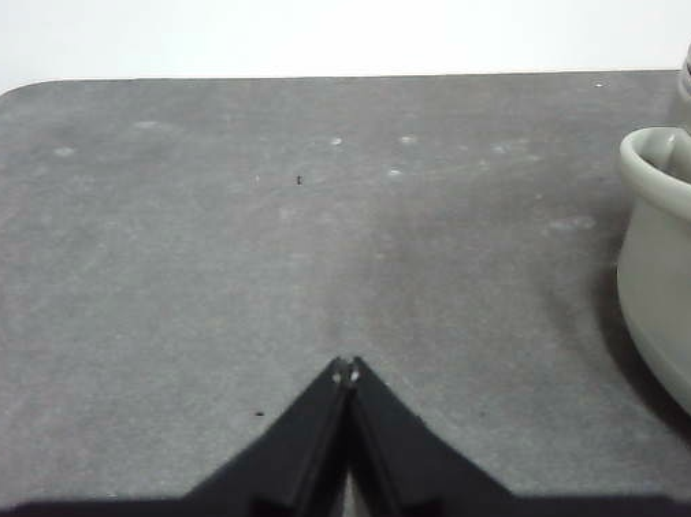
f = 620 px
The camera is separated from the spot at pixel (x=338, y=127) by 59.2 cm.
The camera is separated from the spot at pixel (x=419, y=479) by 8.2 cm.
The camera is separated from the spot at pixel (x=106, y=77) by 74.3 cm.
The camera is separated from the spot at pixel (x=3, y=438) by 27.5 cm.
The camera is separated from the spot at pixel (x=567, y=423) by 27.8 cm.
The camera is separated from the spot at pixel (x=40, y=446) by 27.0 cm.
